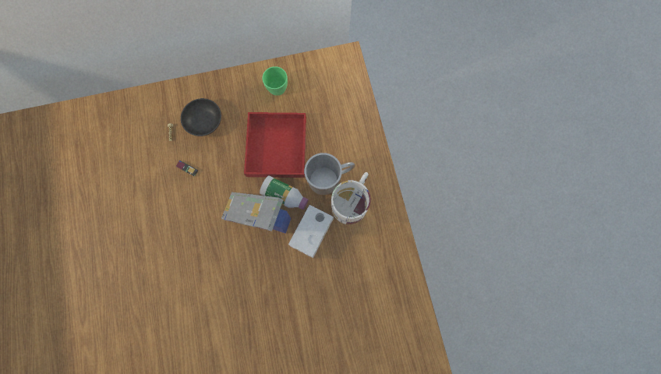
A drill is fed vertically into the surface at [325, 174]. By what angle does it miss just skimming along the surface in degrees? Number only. 90
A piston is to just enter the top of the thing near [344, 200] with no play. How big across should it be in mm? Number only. 85
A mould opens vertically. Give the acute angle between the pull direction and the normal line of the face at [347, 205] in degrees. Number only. 0
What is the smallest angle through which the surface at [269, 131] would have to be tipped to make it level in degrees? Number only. 0
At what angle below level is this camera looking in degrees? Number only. 76
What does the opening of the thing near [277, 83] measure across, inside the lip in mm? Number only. 61
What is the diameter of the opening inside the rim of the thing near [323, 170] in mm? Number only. 82
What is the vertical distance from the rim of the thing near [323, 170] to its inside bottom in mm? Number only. 89
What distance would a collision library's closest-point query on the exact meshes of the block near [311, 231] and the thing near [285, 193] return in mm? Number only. 11
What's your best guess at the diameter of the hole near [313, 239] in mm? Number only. 25
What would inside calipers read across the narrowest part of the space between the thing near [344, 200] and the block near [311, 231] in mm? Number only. 7
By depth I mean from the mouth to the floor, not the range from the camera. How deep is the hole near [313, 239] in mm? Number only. 5
